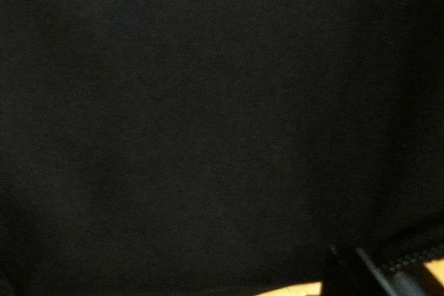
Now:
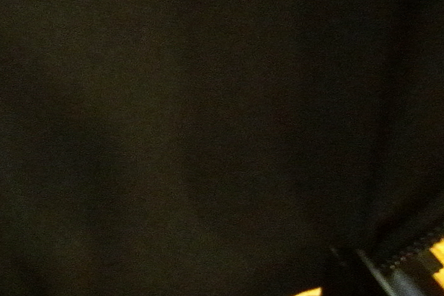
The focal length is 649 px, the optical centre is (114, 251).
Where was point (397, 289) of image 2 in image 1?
on the gripper
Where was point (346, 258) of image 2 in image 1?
on the gripper
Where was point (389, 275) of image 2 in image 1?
on the gripper
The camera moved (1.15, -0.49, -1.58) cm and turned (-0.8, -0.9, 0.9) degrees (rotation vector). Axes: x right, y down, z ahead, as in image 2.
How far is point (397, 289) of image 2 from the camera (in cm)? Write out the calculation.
Match in image 1: it moves with the camera, so can't triangulate
Depth by eye ≈ 13.7 cm
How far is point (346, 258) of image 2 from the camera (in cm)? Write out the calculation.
Match in image 1: it moves with the camera, so can't triangulate
Depth by eye ≈ 14.7 cm
